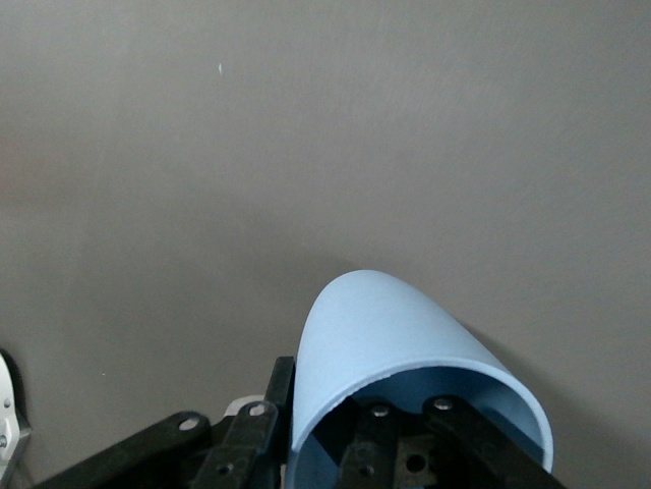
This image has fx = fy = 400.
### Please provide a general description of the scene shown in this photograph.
The photograph shows a plain, grey-brown surface that fills most of the view. At the bottom, black gripper parts with visible screws are positioned around a light blue, hollow, cup-like object, with one part reaching into its opening. A piece of light-coloured metal hardware is partly visible at the lower left edge.

### How far is pixel (446,309) to pixel (81,440) (centimetres)? A rough figure will do.
46 cm.

### Please determine how far apart the cup at (388,327) and pixel (78,457) are. (in centimetres) A rough figure will do.
50 cm.

### Would pixel (259,448) be more than 4 cm from the camera in this shot? Write 1 for yes and 0 for no.
1

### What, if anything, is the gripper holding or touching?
A light blue, cup-like object.

